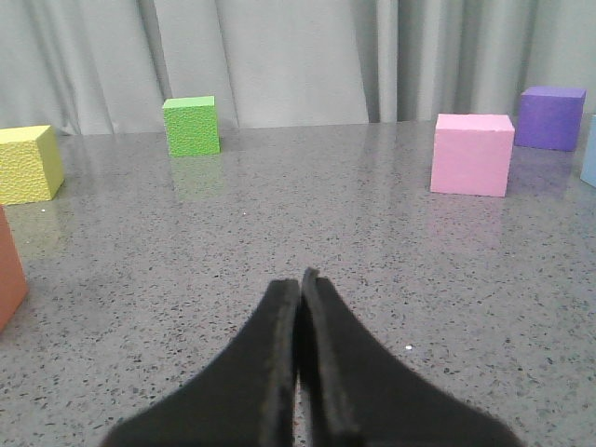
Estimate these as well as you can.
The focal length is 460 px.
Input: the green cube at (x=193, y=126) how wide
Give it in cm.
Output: 6.2cm
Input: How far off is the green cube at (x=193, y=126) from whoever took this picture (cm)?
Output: 54.7cm
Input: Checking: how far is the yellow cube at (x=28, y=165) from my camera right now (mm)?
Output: 424mm
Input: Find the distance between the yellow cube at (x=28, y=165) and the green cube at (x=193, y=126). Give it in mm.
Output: 183mm
